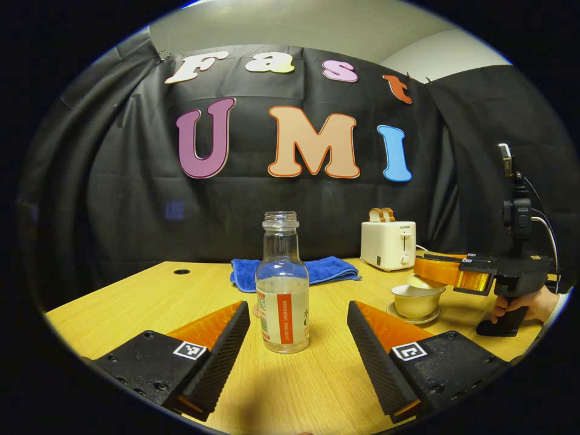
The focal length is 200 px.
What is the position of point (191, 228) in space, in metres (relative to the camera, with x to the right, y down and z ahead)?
(-0.352, 0.043, 0.624)

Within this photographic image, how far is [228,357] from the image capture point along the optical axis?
8.1 cm

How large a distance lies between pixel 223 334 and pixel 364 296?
13.28 inches

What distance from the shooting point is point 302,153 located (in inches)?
25.22

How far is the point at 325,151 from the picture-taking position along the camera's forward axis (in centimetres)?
64.7

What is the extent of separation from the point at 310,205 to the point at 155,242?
0.61 metres

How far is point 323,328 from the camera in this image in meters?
0.24

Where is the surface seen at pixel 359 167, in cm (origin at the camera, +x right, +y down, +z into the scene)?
(25.8, -21.5, 67.2)

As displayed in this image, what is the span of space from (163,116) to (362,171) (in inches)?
34.04

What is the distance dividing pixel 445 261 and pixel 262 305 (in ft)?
0.80

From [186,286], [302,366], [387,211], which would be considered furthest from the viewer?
[387,211]

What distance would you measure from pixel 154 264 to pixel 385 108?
49.14 inches

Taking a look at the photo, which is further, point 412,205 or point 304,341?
point 412,205

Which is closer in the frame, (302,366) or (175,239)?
(302,366)

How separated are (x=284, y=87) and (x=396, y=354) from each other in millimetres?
880

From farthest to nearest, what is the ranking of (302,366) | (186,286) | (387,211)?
(387,211), (186,286), (302,366)

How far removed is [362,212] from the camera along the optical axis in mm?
677

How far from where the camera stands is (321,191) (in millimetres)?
662

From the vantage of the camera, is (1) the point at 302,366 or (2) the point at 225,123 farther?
(2) the point at 225,123

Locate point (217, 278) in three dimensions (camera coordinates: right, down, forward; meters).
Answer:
(-0.202, 0.189, 0.480)

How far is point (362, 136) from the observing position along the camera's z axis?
670mm

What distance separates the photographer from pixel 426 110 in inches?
26.73

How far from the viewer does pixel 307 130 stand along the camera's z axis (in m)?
0.64
